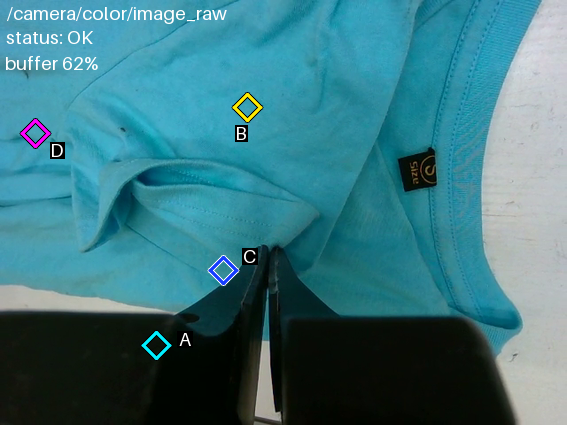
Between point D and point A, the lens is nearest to point A.
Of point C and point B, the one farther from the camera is point C.
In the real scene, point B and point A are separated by 0.145 m, point to point.
